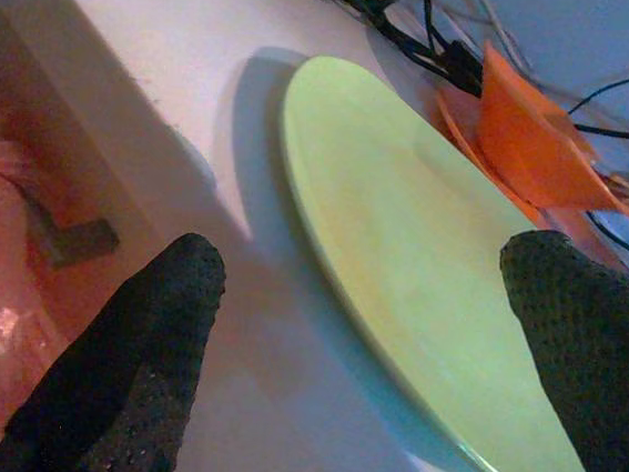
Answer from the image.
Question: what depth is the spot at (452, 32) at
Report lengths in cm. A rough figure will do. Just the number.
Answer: 55

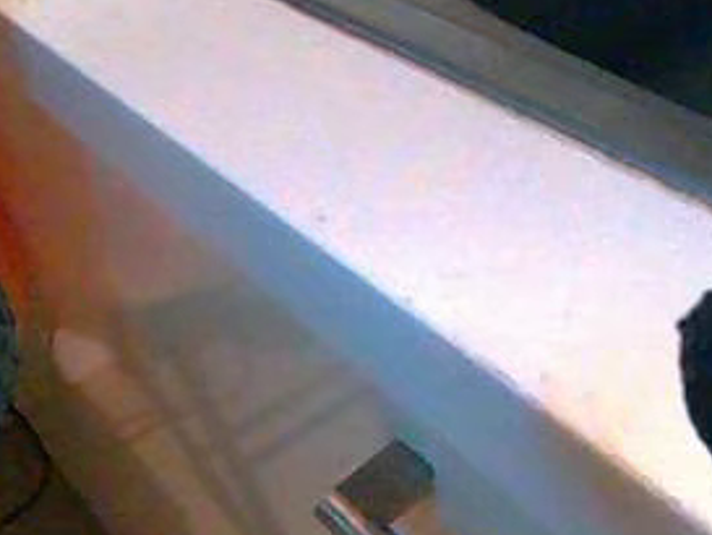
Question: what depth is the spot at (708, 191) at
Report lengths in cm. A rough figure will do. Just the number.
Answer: 23

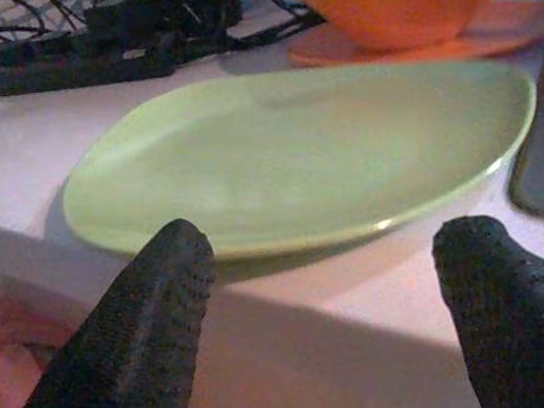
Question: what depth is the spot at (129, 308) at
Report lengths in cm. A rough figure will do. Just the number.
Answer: 7

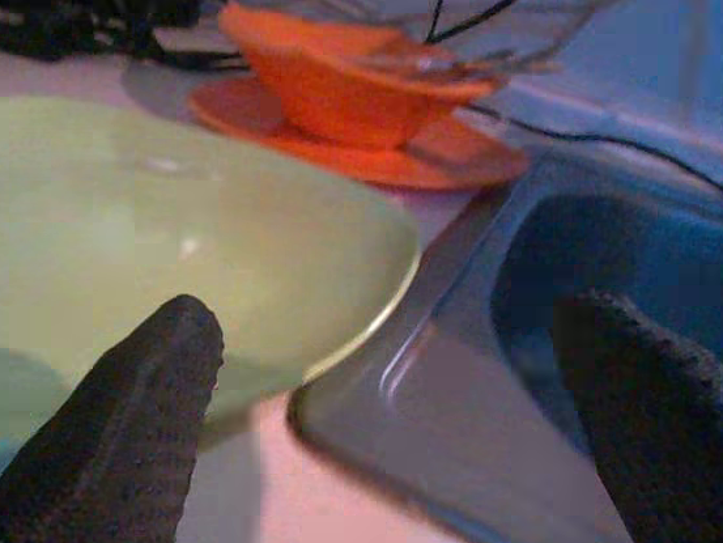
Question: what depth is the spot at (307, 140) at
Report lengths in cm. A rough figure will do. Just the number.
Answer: 34

